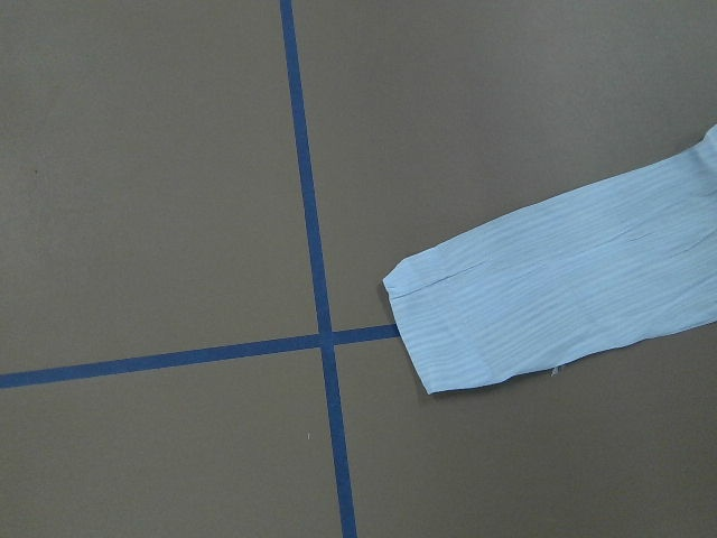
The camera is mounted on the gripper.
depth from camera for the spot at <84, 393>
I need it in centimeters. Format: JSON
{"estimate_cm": 37.4}

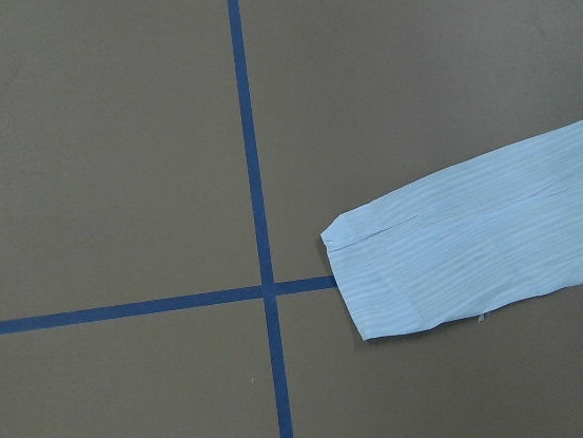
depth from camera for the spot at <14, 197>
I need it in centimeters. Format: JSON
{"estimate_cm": 41.0}

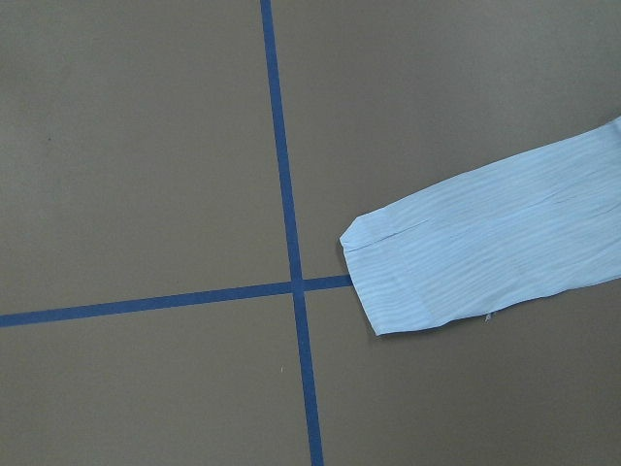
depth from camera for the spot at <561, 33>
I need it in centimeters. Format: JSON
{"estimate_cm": 43.7}

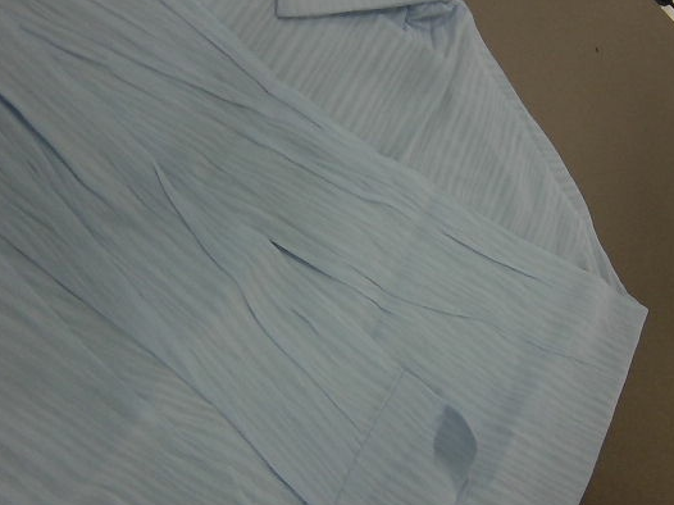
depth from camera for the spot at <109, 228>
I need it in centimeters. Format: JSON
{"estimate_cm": 22.4}

